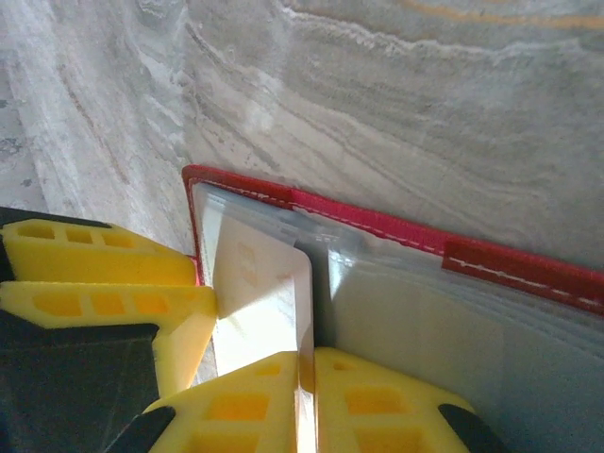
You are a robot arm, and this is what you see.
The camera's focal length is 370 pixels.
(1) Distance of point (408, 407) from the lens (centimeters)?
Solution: Around 6.3 cm
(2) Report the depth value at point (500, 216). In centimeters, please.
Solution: Around 5.7 cm
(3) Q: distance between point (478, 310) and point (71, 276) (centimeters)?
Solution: Around 12.3 cm
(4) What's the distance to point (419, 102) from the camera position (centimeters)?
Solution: Around 6.2 cm
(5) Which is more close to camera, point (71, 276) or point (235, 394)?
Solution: Point (235, 394)
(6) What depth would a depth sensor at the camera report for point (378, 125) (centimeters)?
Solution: Around 6.9 cm
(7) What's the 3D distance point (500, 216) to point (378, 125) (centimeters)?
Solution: Around 2.7 cm
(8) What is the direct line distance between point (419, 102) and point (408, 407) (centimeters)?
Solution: Around 5.2 cm
